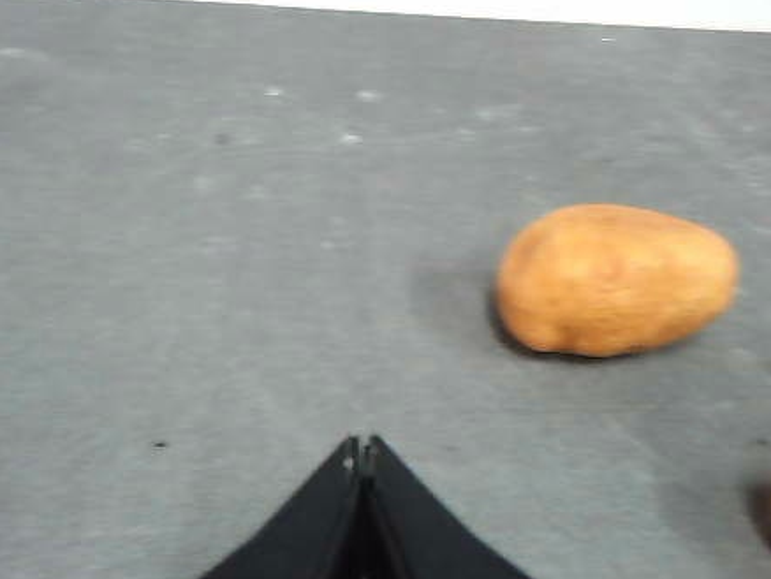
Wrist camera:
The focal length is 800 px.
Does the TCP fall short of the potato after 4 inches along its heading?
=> Yes.
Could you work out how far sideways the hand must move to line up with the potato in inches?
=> Right by 3.5 inches.
